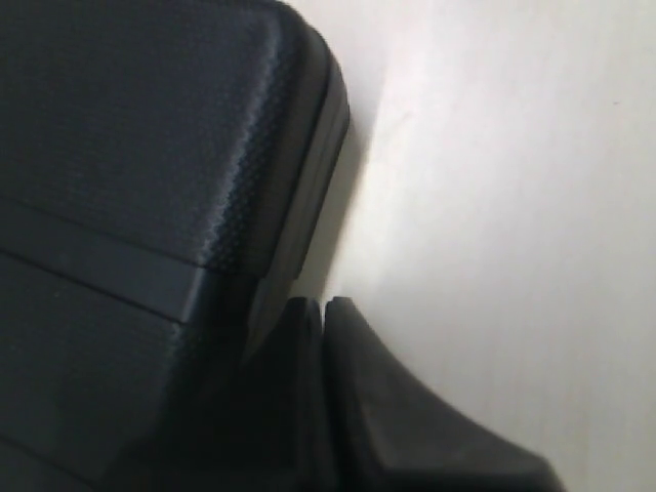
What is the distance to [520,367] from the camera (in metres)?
0.14

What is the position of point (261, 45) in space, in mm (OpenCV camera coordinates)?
(-14, -38, 109)

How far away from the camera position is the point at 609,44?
14.0 cm

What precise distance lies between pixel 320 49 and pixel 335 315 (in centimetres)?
6.1

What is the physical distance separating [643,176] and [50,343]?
149 mm

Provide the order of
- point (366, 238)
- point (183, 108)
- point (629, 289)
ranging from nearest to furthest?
point (183, 108), point (629, 289), point (366, 238)

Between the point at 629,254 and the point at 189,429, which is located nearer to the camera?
the point at 189,429

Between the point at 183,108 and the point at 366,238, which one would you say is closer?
the point at 183,108

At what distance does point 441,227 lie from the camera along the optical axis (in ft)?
0.48

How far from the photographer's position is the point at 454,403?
0.14m

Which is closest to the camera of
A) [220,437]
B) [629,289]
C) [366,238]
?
[220,437]

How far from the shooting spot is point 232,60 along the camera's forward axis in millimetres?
109

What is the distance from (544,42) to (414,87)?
1.49 inches

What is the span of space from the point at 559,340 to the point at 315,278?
0.07m

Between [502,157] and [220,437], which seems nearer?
[220,437]

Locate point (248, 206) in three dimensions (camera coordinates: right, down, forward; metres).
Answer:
(-0.016, -0.004, 0.106)

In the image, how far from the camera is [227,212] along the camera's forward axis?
4.09 inches

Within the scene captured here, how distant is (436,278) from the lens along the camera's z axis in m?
0.15

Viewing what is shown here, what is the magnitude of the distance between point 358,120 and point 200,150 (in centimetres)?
6.6

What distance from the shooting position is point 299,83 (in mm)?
112

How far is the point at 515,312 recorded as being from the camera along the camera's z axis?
13.9 centimetres

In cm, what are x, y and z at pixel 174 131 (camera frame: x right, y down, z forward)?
(-3.3, -2.0, 10.9)

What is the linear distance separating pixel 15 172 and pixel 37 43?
0.03m
